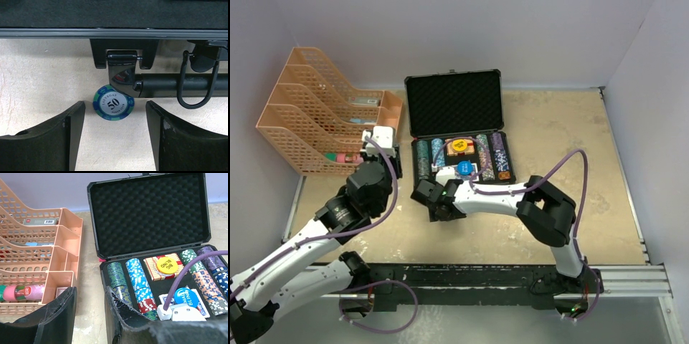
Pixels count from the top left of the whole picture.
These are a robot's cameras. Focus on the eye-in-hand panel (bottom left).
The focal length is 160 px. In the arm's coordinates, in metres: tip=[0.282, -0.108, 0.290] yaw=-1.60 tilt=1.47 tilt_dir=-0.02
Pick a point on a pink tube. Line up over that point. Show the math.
Pink tube: pixel (15, 292)
Where the gripper would land: (99, 343)
Gap right in the image ≈ -0.213 m
Gap up in the image ≈ 0.110 m
Image right, in the arm's axes = (cos(yaw), sin(yaw)) = (cos(-1.60), sin(-1.60)) = (-0.029, -1.000)
Image up, in the arm's axes = (-sin(yaw), cos(yaw)) = (1.000, -0.029)
Move = gap right · image right + gap up · image up = -0.213 · (-0.029, -1.000) + 0.110 · (1.000, -0.029) = (0.116, 0.210) m
New position = tip + move = (0.282, -0.108) + (0.116, 0.210) = (0.398, 0.102) m
Length of the move = √(0.116² + 0.210²) = 0.240 m
Lined up to begin with (within 0.02 m)? 0.240 ≥ 0.02, so no
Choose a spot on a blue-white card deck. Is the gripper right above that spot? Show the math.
Blue-white card deck: pixel (201, 303)
Where the gripper would land: (99, 343)
Gap right in the image ≈ 0.229 m
Gap up in the image ≈ 0.070 m
Image right, in the arm's axes = (cos(yaw), sin(yaw)) = (cos(-1.60), sin(-1.60)) = (-0.029, -1.000)
Image up, in the arm's axes = (-sin(yaw), cos(yaw)) = (1.000, -0.029)
Move = gap right · image right + gap up · image up = 0.229 · (-0.029, -1.000) + 0.070 · (1.000, -0.029) = (0.063, -0.231) m
New position = tip + move = (0.282, -0.108) + (0.063, -0.231) = (0.345, -0.339) m
Length of the move = √(0.063² + (-0.231)²) = 0.239 m
Lined up (within 0.02 m)? 0.239 ≥ 0.02, so no
